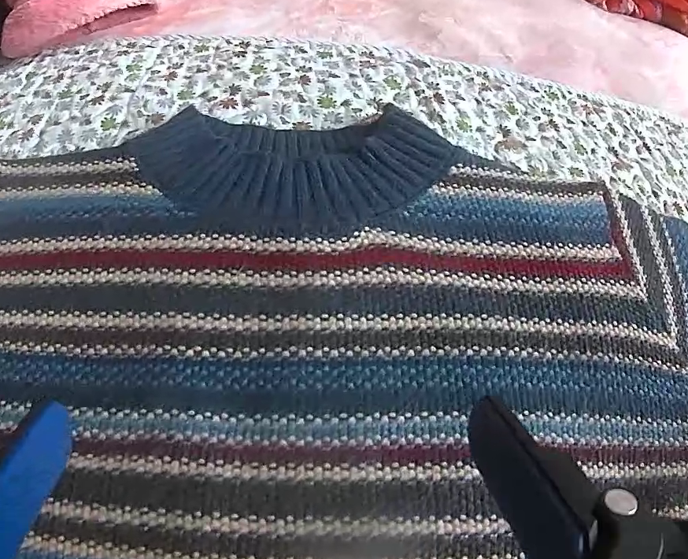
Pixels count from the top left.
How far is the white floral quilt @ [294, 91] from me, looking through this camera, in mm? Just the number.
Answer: 322
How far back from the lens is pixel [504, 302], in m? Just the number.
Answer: 0.24
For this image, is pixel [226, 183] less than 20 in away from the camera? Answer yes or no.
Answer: yes
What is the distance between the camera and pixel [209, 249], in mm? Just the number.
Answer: 240
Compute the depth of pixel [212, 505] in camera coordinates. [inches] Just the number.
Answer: 7
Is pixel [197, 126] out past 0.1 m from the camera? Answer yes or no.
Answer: yes
